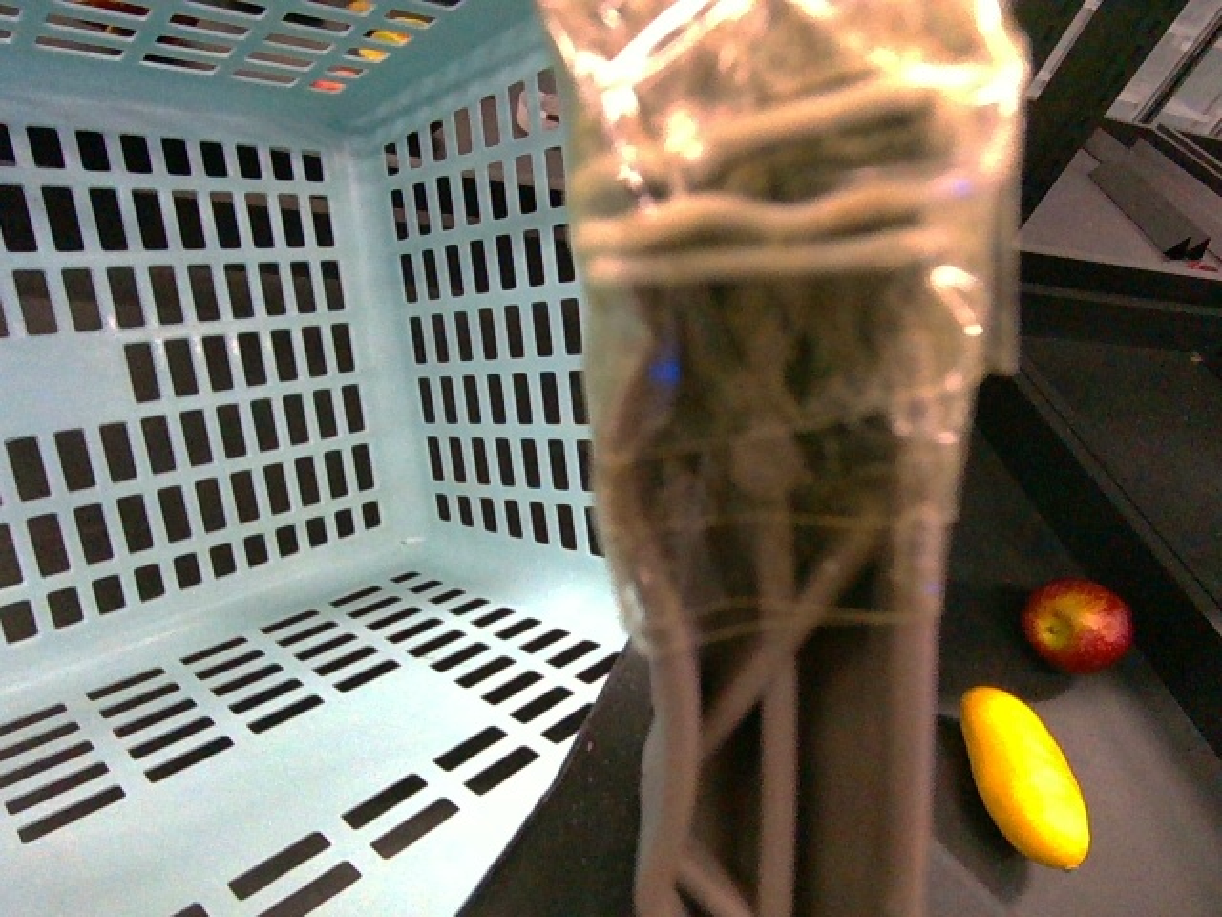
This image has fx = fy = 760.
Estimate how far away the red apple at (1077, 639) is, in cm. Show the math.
Physical span ≈ 8.5 cm
Endpoints: (1077, 579), (1077, 673)
Span in the image = 673 - 579 = 94 px
Distance from the camera = focal length · physical span / span in the image = 760 · 8.5 / 94 = 68.7 cm
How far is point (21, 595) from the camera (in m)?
0.266
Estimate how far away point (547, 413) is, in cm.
31.7
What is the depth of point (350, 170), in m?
0.325
